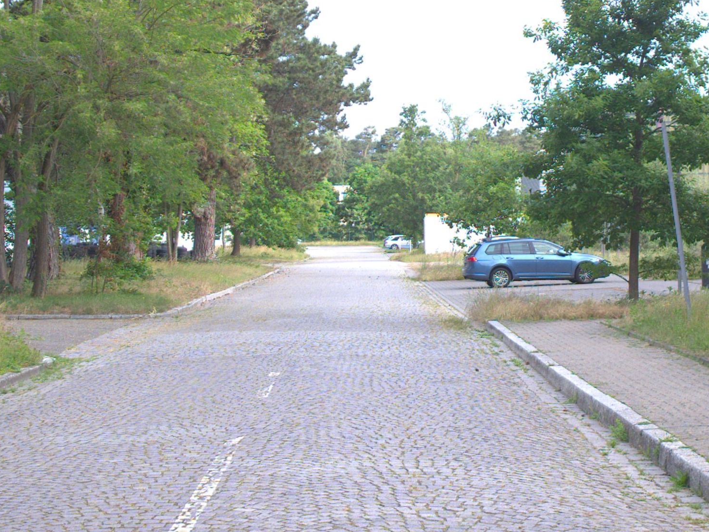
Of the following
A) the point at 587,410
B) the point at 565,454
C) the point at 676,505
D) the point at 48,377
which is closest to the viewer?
the point at 676,505

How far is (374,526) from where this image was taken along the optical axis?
8720 mm

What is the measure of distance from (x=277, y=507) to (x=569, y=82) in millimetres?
19647

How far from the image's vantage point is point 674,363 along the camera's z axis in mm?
18320

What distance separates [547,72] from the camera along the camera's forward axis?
93.7 ft

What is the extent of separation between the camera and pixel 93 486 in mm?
10254

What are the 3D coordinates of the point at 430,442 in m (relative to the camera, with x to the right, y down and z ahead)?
(0.57, 1.31, 12.25)

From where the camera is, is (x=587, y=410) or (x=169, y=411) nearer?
(x=169, y=411)

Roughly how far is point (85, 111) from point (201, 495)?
2283 centimetres

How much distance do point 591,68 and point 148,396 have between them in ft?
48.7

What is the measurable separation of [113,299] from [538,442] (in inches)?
880

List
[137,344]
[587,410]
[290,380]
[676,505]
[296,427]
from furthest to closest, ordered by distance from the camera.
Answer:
[137,344] → [290,380] → [587,410] → [296,427] → [676,505]

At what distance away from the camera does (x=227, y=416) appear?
1392 centimetres

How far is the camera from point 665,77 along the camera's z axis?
94.4 ft

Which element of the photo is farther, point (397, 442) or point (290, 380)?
point (290, 380)

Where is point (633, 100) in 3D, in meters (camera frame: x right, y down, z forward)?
(4.93, -2.92, 28.97)

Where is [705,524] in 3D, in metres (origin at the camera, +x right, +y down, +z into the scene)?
(2.01, 1.47, 9.37)

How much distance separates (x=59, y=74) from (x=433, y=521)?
86.5 ft

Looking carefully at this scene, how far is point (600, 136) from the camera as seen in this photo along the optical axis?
29644 millimetres

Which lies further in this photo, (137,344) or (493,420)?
(137,344)

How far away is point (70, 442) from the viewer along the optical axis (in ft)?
41.1

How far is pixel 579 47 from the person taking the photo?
100ft

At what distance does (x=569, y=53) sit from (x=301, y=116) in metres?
33.9
